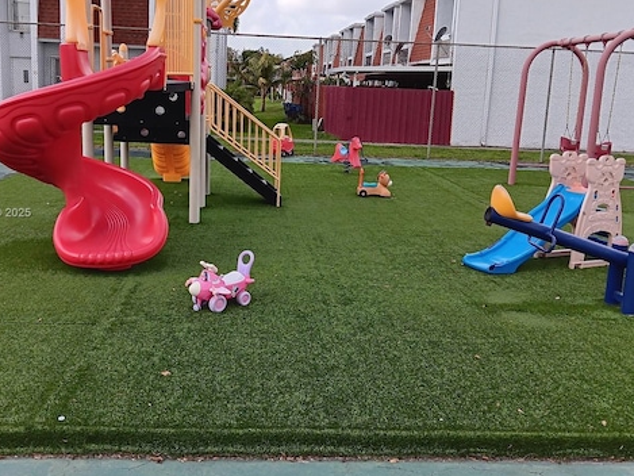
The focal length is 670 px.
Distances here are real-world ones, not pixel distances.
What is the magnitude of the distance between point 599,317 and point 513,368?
1555 mm

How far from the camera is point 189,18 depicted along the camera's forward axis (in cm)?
826

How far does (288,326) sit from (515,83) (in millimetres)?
17760

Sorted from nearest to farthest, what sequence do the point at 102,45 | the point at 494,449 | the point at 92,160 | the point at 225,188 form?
1. the point at 494,449
2. the point at 92,160
3. the point at 102,45
4. the point at 225,188

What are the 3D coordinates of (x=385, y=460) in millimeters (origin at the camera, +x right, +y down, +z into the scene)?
(349, 1131, 3455)

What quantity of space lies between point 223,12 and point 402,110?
10.7 m

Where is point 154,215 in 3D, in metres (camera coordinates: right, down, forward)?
(-1.61, -0.22, 6.56)

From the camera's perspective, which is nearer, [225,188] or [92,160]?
[92,160]

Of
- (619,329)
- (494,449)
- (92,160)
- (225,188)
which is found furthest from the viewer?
(225,188)

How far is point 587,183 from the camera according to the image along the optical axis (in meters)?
7.45

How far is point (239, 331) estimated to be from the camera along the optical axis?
4904mm

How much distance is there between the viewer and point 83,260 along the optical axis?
20.1 ft

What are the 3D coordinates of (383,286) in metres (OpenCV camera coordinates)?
(0.62, 0.45, 6.26)

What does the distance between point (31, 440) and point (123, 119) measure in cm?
550

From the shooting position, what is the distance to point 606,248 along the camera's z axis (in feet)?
19.0

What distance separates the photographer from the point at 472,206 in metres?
10.7

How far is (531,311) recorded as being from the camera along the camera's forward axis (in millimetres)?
5728

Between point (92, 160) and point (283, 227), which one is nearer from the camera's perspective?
point (92, 160)

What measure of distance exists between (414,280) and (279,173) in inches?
160

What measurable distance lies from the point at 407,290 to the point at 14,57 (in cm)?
2023

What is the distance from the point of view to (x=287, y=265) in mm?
6762

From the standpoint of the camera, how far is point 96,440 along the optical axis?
3.43 metres
